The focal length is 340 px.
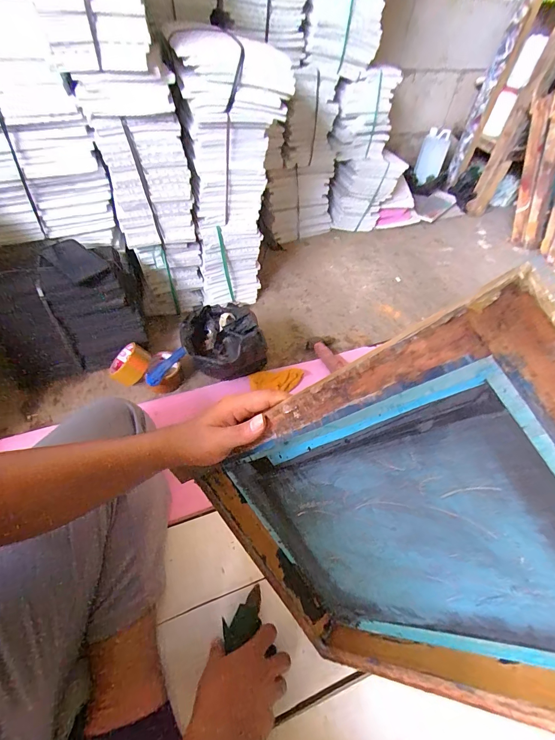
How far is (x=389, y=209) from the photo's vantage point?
3.965ft

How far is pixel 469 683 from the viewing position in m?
0.334

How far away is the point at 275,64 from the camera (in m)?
0.589

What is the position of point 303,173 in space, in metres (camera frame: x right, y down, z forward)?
(0.082, -0.612, 1.055)

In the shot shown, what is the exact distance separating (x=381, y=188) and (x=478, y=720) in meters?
1.276

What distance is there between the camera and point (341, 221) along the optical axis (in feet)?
3.940

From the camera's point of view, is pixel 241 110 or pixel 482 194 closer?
pixel 241 110

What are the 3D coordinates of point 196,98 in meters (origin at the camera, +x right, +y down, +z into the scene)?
(-0.146, -0.486, 0.608)

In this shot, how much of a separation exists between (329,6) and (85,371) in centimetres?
99.0

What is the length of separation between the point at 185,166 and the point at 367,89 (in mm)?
587

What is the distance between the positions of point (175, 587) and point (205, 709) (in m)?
0.178

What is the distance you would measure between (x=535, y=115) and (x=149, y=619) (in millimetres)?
1558

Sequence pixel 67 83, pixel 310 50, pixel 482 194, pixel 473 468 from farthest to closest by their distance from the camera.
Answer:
1. pixel 482 194
2. pixel 310 50
3. pixel 67 83
4. pixel 473 468

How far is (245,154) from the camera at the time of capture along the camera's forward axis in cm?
71.8

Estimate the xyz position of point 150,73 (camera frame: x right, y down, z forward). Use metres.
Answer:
(-0.218, -0.510, 0.584)

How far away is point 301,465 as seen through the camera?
1.289 ft

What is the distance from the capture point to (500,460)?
0.248m

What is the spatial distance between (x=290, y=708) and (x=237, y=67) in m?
0.987

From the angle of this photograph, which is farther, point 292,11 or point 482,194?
point 482,194

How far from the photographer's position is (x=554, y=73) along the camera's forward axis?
36.55 inches

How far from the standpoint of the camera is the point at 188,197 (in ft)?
2.424

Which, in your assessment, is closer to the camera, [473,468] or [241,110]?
[473,468]

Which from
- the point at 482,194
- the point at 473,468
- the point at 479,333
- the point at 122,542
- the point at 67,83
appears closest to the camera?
the point at 479,333
